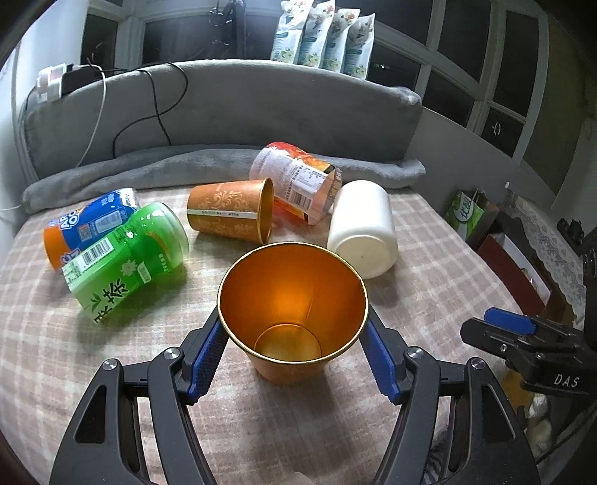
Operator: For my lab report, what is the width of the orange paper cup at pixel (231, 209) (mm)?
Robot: That'd be about 56 mm.
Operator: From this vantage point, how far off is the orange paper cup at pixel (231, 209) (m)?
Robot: 0.215 m from the camera.
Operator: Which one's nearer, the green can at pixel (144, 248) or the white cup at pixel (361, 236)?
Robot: The green can, I think.
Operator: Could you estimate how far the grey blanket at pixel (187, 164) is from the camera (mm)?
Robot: About 310 mm from the camera.
